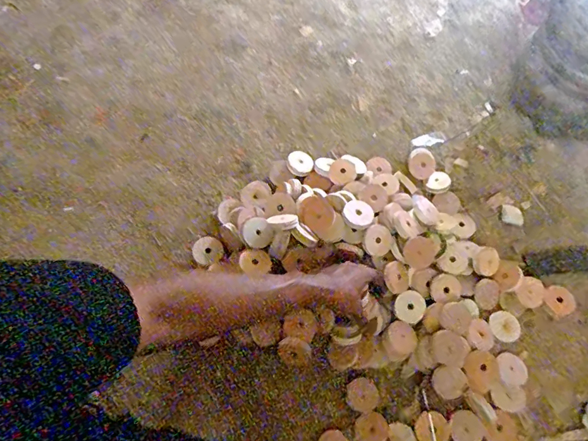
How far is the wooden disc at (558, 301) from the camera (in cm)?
72.8
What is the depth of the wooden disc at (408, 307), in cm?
70.0
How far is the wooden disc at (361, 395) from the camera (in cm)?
68.3
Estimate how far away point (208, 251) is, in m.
0.723
